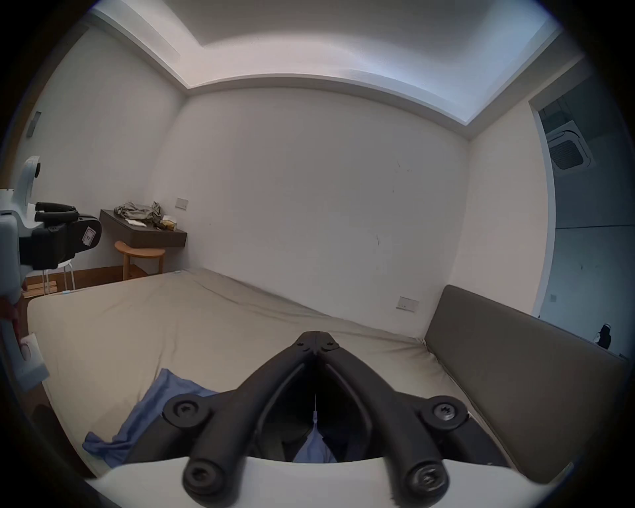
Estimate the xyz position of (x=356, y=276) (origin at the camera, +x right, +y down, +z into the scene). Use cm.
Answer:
(28.6, 16.5, 136.1)

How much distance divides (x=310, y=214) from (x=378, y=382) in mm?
1362

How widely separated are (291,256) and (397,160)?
1127 millimetres

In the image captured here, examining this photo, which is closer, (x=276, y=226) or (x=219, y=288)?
(x=219, y=288)

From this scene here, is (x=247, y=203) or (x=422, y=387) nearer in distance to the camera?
(x=422, y=387)

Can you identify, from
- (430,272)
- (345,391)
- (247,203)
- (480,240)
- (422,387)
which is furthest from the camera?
(247,203)

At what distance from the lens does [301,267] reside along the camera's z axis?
1401 mm

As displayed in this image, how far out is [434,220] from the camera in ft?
4.187

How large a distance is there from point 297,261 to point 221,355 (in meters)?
0.895

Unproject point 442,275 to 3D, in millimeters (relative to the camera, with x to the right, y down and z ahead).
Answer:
(994, 174, 1285)

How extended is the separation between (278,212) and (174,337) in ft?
3.613

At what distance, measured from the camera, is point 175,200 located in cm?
150.0

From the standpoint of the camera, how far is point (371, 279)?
1.350 meters

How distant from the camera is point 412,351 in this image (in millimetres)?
1069

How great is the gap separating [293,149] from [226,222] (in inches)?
32.21

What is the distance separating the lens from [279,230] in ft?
4.614

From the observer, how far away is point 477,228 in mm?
1050

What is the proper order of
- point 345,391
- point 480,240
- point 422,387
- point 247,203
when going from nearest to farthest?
point 345,391
point 422,387
point 480,240
point 247,203

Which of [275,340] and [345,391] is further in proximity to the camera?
[275,340]

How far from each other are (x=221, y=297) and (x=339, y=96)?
189.6 centimetres

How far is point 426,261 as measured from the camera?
1298 mm

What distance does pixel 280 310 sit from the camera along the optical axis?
3.936 feet

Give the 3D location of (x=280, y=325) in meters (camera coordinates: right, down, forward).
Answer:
(-0.214, 0.410, 1.011)
